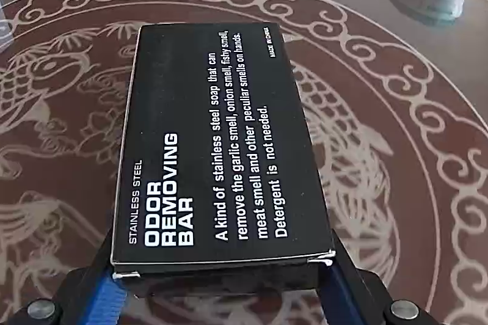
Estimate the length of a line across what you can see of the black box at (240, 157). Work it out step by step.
True size ≈ 5.5 cm
Opposite edges: (121, 159), (313, 156)
Size in pixels = √((313 - 121)² + (159 - 156)²) = 192 px
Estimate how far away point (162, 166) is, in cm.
10.3
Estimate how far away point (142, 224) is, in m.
0.092
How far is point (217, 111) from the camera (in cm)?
11.6
